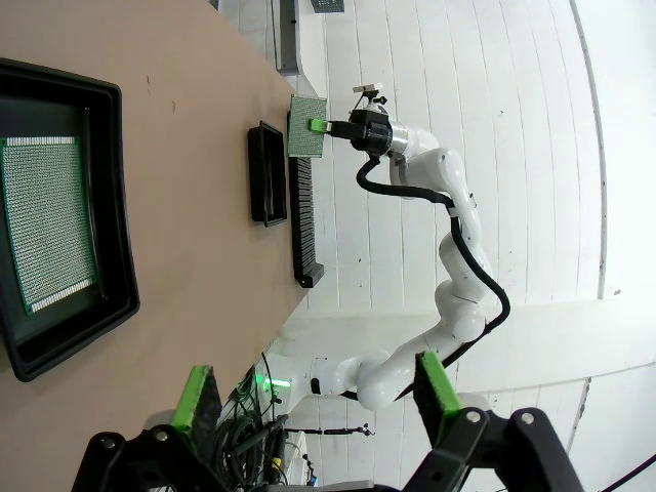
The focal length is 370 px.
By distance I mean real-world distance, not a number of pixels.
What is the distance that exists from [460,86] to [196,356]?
2.045m

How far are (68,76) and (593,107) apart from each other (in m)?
2.525

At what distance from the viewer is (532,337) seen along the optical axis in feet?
6.391

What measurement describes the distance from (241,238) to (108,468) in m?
0.526

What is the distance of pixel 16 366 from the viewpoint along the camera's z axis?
0.500 feet

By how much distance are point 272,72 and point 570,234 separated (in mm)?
1946

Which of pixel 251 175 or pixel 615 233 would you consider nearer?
pixel 251 175

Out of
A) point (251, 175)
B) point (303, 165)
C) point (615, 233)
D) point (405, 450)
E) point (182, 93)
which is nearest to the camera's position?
point (182, 93)

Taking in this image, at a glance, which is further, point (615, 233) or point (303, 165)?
point (615, 233)

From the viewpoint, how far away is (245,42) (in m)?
0.588

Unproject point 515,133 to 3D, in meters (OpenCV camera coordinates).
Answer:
(1.083, -0.674, 1.874)

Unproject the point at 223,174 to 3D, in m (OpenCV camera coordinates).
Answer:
(-0.151, -0.112, 0.524)

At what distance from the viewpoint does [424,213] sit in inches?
79.23

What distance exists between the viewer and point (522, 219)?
75.63 inches

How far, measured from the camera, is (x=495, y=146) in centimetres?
190.2

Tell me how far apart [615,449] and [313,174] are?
3.010 meters

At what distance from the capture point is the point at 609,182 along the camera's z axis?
1.773m

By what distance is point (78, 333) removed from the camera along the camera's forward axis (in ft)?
0.702

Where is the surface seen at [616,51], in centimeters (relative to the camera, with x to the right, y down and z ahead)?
(192.2, -132.1, 164.2)

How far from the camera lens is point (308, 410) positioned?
228.4 centimetres

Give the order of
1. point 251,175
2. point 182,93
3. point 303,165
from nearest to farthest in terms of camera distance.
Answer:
point 182,93, point 251,175, point 303,165

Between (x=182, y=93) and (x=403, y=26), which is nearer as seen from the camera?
(x=182, y=93)

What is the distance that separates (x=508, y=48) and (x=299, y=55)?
151.8 centimetres
